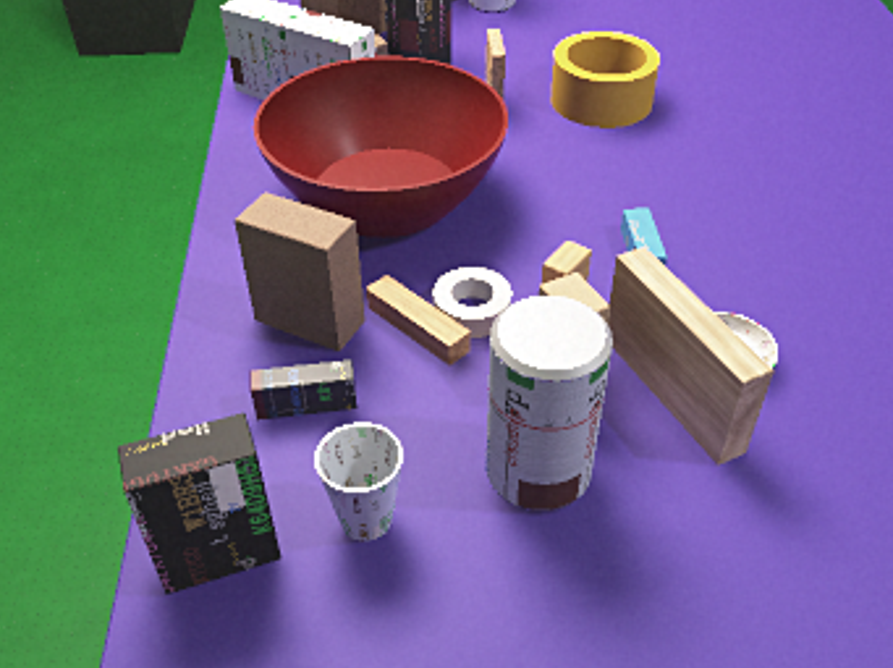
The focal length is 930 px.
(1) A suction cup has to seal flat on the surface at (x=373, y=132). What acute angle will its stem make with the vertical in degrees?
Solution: 53°.
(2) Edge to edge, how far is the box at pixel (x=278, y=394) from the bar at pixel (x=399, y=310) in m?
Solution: 0.061 m.
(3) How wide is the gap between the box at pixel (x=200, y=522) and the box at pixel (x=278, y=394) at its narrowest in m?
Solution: 0.079 m.
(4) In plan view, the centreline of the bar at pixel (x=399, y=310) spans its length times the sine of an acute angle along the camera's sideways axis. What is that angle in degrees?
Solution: 44°.
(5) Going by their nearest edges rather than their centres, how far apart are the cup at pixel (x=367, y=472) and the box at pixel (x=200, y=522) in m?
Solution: 0.030 m.
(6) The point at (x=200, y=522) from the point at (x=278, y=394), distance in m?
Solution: 0.128 m.
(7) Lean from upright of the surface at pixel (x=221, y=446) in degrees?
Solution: 89°.
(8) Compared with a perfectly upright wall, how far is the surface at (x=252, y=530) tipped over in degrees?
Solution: 0°.
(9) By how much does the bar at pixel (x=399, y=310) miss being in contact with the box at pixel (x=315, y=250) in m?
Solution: 0.012 m.
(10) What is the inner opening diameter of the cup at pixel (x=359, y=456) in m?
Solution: 0.045 m.
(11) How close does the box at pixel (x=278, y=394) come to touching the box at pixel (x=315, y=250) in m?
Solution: 0.037 m.
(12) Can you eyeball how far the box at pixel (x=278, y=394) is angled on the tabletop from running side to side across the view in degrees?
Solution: 8°.
